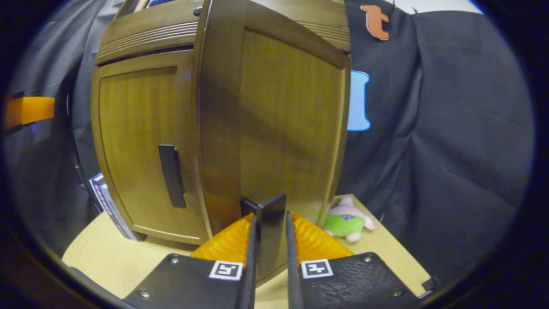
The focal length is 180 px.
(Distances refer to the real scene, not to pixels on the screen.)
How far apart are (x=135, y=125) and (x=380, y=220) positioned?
4.577 feet

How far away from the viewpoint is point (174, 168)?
0.879ft

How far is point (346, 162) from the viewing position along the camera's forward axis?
824 mm

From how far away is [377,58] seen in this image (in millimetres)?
643

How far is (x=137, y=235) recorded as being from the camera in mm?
391

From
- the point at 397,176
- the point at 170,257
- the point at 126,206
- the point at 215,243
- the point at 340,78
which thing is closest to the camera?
the point at 170,257

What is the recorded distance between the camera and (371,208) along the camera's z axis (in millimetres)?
960

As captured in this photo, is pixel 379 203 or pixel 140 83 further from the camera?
pixel 379 203

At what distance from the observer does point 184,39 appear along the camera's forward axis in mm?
206

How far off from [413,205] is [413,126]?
518 mm

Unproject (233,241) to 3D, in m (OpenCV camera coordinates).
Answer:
(-0.026, 0.066, 0.103)

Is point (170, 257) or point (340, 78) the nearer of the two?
point (170, 257)

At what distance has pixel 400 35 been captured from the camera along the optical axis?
580 mm

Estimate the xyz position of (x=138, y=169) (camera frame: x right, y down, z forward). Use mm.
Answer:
(-282, 43, 291)

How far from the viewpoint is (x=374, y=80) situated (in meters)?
0.679

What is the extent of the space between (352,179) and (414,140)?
44.2cm

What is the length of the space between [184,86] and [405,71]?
99.4 cm

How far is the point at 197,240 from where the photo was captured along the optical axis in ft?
1.250

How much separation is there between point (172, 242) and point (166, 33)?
646 millimetres

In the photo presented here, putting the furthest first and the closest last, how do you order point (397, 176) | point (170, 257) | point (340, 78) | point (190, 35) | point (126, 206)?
point (397, 176), point (126, 206), point (340, 78), point (190, 35), point (170, 257)

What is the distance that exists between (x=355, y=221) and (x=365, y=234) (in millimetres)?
100

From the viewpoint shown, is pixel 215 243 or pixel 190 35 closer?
pixel 215 243

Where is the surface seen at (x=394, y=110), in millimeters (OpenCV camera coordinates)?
(608, -236, 724)
